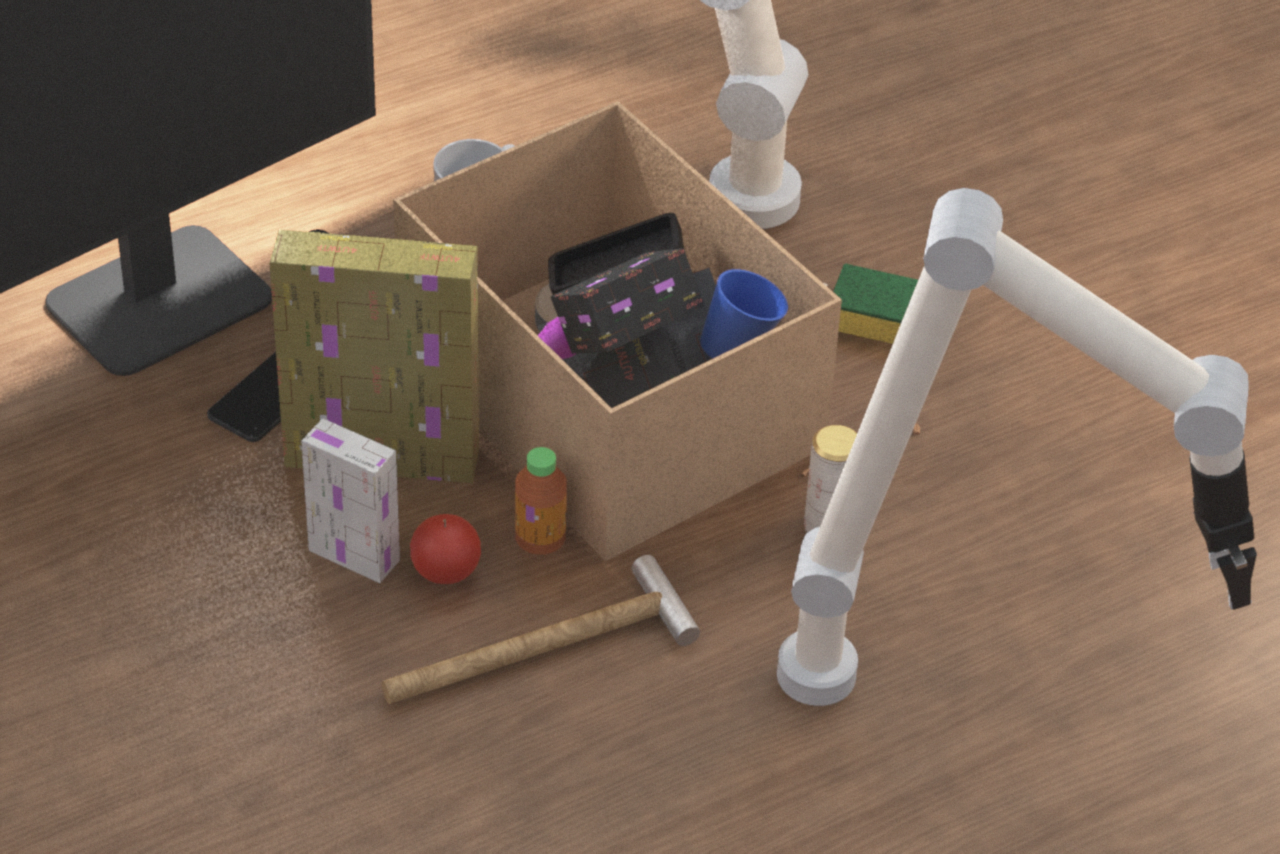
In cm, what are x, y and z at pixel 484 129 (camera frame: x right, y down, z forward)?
(-19.0, -36.4, 374.6)

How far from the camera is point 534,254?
3509 mm

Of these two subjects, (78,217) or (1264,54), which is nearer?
(78,217)

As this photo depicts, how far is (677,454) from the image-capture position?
3.207 m

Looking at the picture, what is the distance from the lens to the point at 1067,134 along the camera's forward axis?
12.381ft

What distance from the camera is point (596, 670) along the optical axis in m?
3.137

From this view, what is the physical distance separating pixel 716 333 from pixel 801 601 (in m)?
0.361

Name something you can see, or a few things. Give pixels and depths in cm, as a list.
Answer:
- sponge (872, 302): 348.6 cm
- box (379, 346): 318.7 cm

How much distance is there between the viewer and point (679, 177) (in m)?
3.389

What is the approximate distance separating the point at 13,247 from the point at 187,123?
23.6 centimetres

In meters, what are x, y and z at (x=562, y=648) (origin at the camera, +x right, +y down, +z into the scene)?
(-0.080, 0.228, 3.156)

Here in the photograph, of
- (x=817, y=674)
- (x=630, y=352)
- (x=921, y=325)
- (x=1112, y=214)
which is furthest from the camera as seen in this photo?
(x=1112, y=214)

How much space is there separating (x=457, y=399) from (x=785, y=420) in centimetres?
35.5

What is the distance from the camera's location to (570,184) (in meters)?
3.473

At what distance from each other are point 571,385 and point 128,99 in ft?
1.929

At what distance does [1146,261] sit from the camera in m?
3.611

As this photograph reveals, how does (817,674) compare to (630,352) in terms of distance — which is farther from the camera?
(630,352)

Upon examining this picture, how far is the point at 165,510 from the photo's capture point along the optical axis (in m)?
3.277
